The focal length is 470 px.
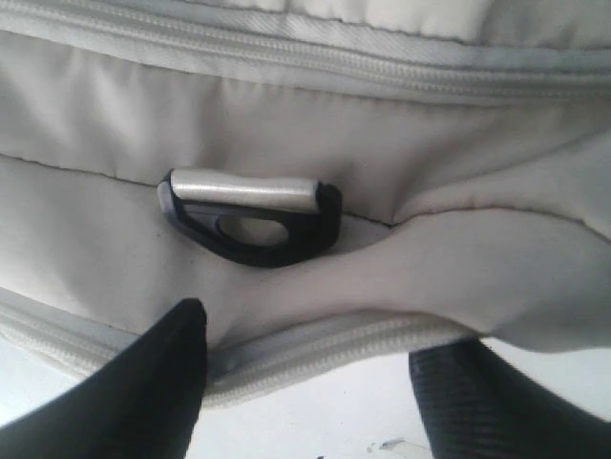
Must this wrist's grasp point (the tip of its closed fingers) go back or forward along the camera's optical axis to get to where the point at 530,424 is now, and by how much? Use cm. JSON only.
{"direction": "back", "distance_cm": 5.1}

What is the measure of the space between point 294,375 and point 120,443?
0.04m

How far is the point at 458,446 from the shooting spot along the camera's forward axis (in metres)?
0.09

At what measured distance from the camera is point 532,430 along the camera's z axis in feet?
0.22

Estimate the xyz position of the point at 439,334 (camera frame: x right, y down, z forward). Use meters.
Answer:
(0.028, 0.026, 0.098)

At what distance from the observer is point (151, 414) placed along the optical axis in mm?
82

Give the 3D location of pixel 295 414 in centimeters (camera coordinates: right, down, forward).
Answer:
(-0.5, 12.1, 27.7)

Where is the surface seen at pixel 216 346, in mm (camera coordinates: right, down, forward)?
(-22, 35, 119)

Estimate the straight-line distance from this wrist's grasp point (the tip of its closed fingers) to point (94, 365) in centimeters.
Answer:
5.8

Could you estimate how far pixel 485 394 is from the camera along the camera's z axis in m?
0.08

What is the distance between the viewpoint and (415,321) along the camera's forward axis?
10.0cm

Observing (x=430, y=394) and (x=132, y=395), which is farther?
(x=430, y=394)

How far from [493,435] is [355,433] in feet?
0.71

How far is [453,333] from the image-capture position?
0.318 ft

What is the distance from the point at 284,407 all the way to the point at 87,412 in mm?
226

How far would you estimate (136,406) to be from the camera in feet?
0.24

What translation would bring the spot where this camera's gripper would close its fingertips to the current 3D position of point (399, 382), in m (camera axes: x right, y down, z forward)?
(0.051, 0.064, 0.140)

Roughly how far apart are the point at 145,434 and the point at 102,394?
0.034 feet

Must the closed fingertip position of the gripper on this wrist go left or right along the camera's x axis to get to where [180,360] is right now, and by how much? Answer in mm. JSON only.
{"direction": "left", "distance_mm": 27}

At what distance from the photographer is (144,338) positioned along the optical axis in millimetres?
95

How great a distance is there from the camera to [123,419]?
7.0 centimetres

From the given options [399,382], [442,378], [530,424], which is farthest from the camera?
[399,382]

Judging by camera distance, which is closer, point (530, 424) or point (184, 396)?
point (530, 424)

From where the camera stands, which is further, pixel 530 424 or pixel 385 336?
pixel 385 336

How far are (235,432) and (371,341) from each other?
8.89 inches

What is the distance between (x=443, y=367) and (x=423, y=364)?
0.01 metres

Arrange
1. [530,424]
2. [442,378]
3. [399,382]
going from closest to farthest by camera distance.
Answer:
[530,424] < [442,378] < [399,382]
